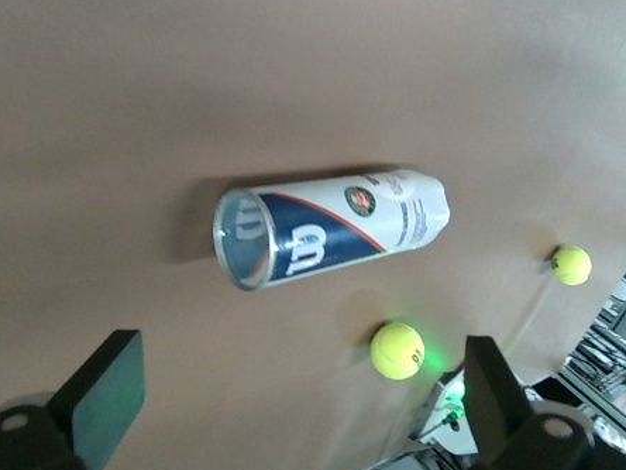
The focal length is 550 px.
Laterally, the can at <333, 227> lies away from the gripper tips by 0.6 cm right.
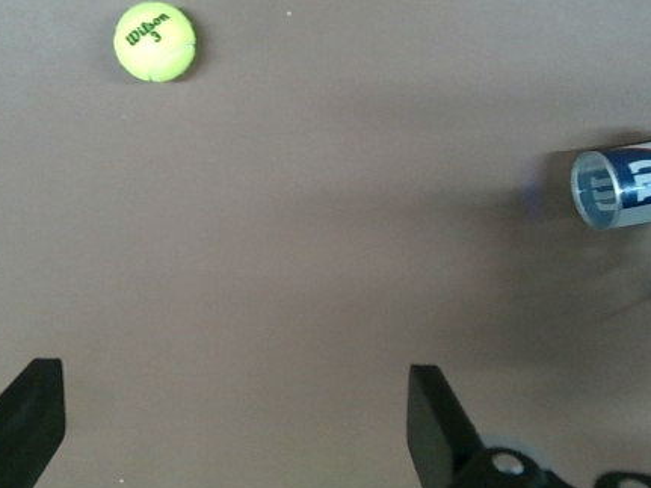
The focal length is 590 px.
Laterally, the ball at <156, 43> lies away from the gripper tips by 8.8 cm left.
